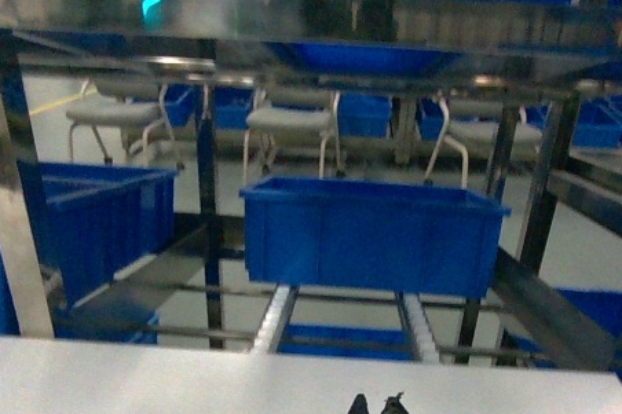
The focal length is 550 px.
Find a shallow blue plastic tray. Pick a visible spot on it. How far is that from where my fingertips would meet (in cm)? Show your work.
Where the fingertips would meet: at (376, 408), depth ≈ 10.1 cm
Shallow blue plastic tray: at (295, 237), depth ≈ 98.9 cm
Ahead = object depth - fingertip depth = 98.9 - 10.1 = 88.8 cm
Right of the fingertips ≈ -6.6 cm
Down from the fingertips ≈ -10.7 cm
Distance = sqrt(ahead^2 + right^2 + down^2) = sqrt(88.8^2 + (-6.6)^2 + (-10.7)^2) = 89.7 cm
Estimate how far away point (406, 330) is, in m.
0.864
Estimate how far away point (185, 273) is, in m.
1.135
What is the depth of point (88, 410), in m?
0.505
